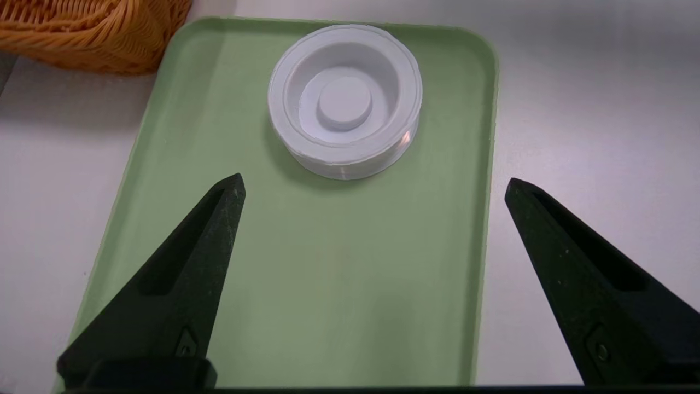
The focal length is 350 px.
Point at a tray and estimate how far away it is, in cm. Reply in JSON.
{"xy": [351, 297], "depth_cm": 23.8}
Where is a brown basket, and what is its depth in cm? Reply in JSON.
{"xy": [103, 36], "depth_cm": 22.3}
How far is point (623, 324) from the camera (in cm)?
7.1
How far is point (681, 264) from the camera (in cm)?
21.5
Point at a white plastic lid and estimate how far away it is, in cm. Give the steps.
Position in the image: (346, 85)
Edges: (345, 25), (345, 179)
Apparent size = 179 - 25 = 154 px
Actual size ≈ 11.1 cm
Distance from the camera = focal length * actual size / apparent size = 350 * 11.1 / 154 = 25.2 cm
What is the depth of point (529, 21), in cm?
27.1
